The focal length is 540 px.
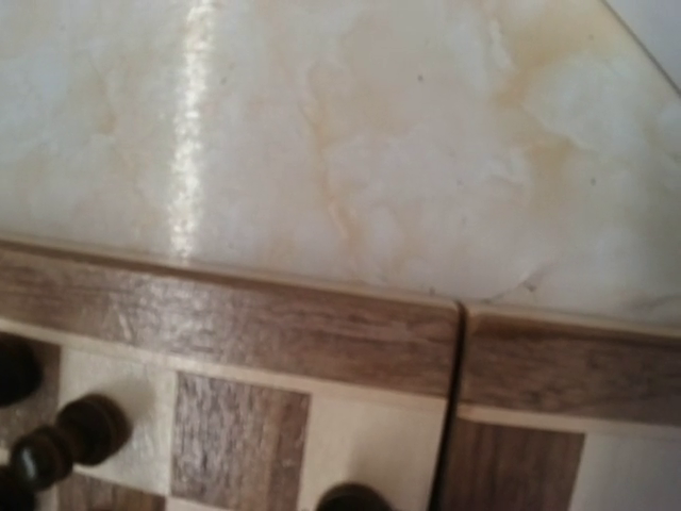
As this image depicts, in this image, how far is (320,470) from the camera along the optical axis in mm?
110

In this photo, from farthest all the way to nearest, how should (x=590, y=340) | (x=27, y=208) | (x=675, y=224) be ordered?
(x=27, y=208) > (x=675, y=224) > (x=590, y=340)

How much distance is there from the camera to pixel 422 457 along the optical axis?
0.353ft

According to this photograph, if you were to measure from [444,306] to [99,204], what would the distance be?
96 millimetres

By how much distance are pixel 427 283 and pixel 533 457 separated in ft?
0.158

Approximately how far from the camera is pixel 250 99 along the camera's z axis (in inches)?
5.35

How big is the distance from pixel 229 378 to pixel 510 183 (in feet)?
0.264

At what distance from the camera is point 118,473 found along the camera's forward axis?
0.382 feet

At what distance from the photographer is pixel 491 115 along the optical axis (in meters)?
0.129

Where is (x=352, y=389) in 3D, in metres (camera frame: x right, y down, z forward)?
(0.004, 0.027, 0.109)

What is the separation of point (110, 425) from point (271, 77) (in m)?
0.093

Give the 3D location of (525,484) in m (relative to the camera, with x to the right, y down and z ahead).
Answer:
(0.040, 0.048, 0.106)

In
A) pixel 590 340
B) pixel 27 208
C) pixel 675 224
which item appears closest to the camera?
pixel 590 340

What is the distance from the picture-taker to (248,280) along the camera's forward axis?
113 millimetres

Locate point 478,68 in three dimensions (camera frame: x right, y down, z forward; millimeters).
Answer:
(36, -47, 129)

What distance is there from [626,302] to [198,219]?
11.1 cm

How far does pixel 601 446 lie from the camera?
0.340ft

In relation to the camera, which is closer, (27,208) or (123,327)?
(123,327)

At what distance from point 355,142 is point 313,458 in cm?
7.5

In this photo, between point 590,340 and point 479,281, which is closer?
point 590,340

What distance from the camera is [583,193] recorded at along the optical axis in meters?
0.127

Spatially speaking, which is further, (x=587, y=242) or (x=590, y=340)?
(x=587, y=242)

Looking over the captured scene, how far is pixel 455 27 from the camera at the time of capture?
129 mm
